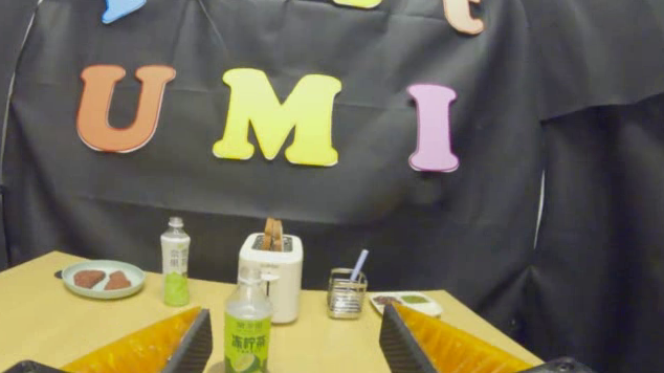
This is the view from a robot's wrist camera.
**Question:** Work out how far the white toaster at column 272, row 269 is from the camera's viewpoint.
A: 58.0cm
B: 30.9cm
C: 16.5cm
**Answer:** A: 58.0cm

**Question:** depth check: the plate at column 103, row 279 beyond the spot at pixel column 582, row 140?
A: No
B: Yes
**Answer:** A: No

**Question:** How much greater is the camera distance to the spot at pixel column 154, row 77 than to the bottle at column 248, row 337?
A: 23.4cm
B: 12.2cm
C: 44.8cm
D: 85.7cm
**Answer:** C: 44.8cm

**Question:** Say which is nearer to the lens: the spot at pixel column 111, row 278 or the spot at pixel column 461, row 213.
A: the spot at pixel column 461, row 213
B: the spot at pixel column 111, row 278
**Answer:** B: the spot at pixel column 111, row 278

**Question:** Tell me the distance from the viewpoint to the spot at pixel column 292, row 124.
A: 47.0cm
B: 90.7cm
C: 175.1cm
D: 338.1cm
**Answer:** B: 90.7cm

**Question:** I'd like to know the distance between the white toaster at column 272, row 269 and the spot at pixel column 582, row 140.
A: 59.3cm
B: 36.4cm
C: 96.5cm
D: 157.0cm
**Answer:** C: 96.5cm

